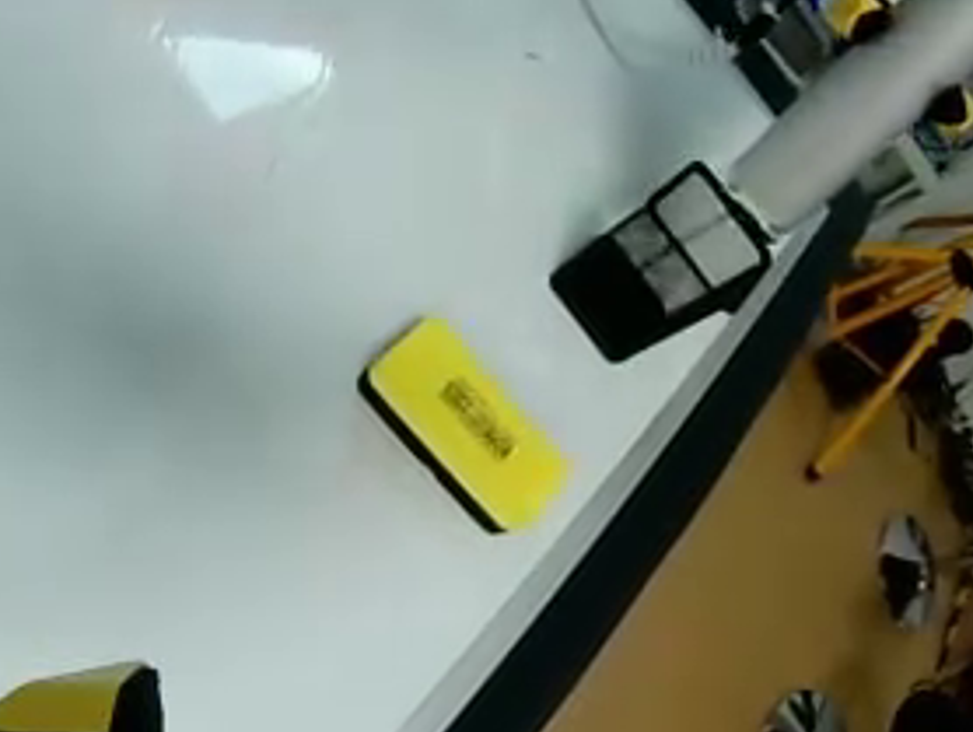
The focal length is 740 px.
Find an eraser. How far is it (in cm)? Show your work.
Location: (460, 422)
Endpoints: (389, 341), (544, 513)
Size in the image = √((544 − 389)² + (513 − 341)²) = 232 px
True size ≈ 11.5 cm
Depth = focal length × true size ÷ size in the image = 740 × 11.5 ÷ 232 = 36.7 cm
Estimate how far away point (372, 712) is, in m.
0.30
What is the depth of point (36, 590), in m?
0.23
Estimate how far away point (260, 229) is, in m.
0.35
